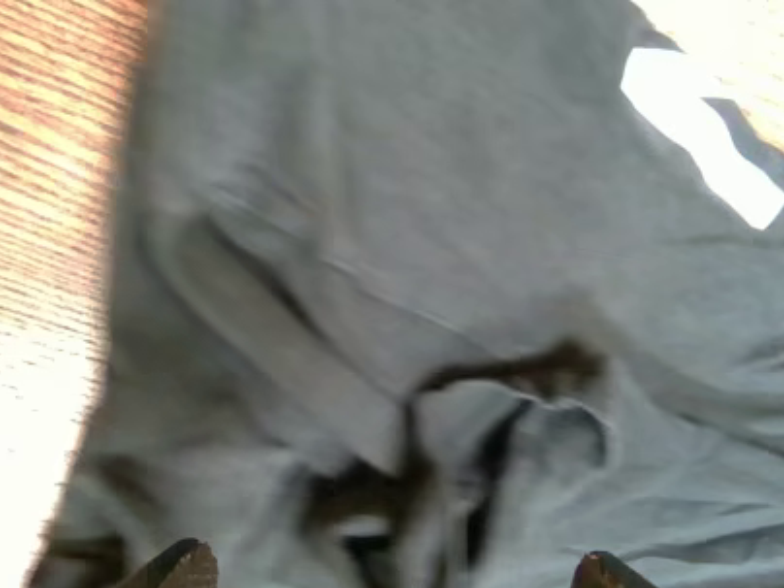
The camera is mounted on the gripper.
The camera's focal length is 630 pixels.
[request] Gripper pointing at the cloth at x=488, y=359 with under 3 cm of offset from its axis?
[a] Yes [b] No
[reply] b
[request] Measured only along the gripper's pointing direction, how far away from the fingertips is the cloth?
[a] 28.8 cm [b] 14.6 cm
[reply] b
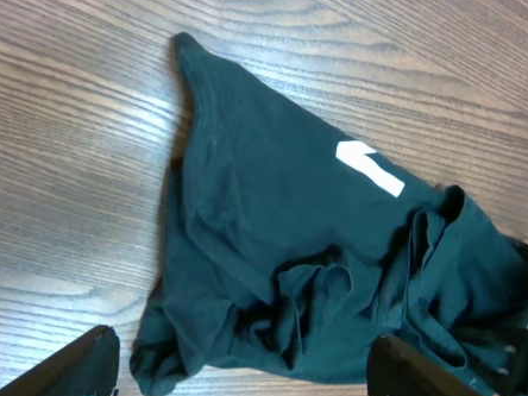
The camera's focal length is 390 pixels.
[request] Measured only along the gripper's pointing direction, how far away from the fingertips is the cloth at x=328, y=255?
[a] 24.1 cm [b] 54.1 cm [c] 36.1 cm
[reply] a
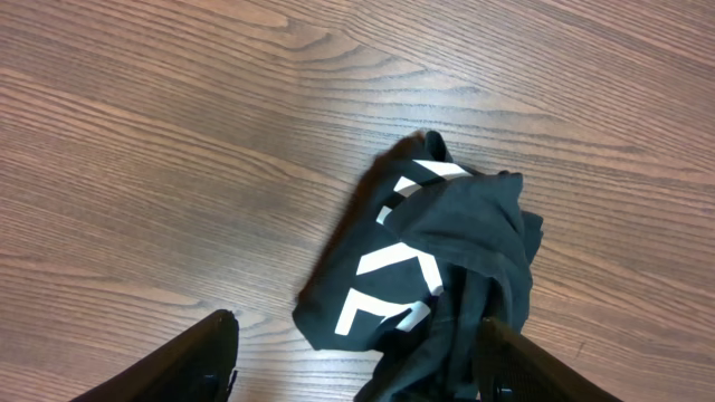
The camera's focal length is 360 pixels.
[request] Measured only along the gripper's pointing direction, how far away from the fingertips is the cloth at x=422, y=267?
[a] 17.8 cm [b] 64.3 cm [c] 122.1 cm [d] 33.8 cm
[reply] a
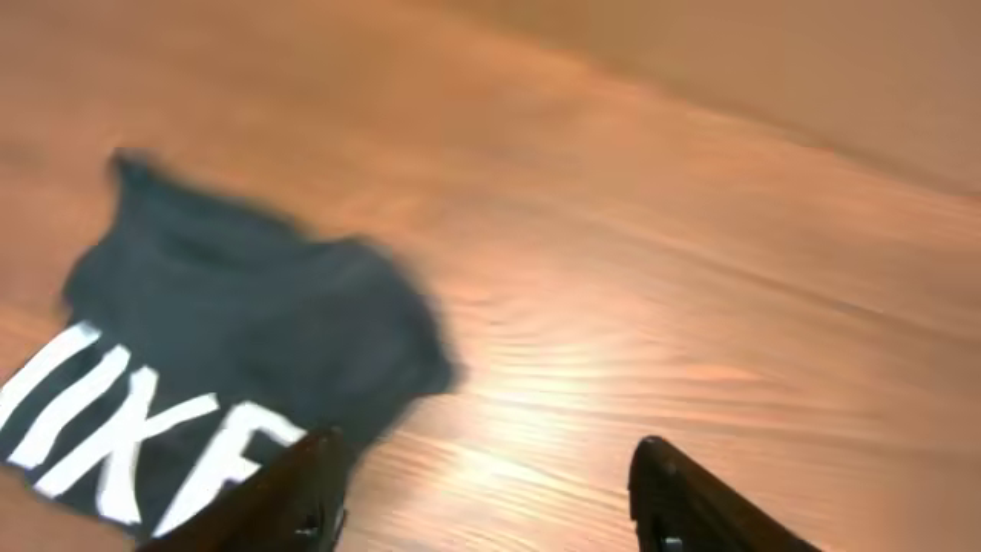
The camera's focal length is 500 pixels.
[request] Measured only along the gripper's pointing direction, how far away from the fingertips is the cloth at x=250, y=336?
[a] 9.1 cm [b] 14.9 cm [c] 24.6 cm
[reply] c
